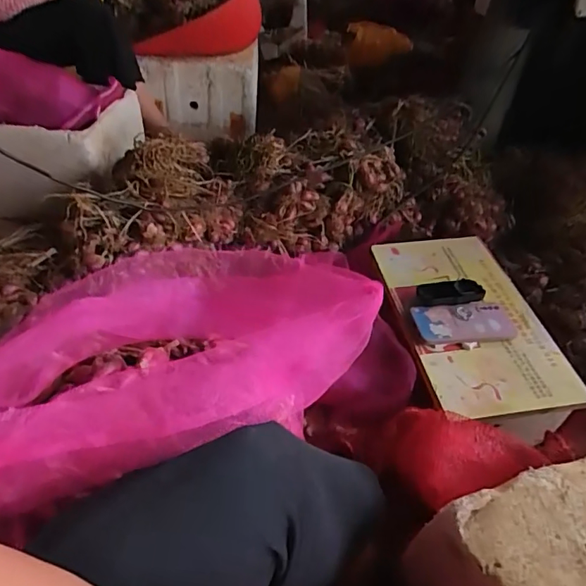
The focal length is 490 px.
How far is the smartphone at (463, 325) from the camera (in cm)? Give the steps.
Opposite edges: (416, 326), (512, 320)
Actual size across the line of sight: about 16.2 cm
Size in pixels = sqrt((512 - 416)^2 + (326 - 320)^2) = 96 px
Depth = focal length * actual size / size in pixels = 490 * 16.2 / 96 = 82.7 cm
